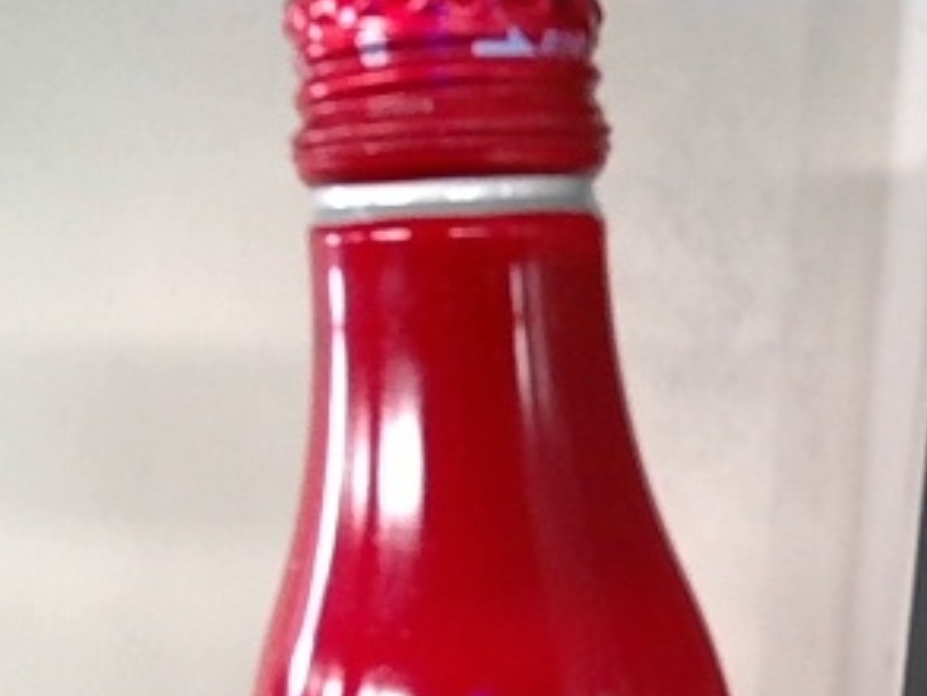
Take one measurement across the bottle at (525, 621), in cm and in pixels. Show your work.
Real size: about 3.9 cm
Edge pixels: (273, 621), (700, 621)
Apparent size = 700 - 273 = 427 px
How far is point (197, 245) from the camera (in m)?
0.222
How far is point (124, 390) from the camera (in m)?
0.232
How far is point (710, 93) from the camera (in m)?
0.198
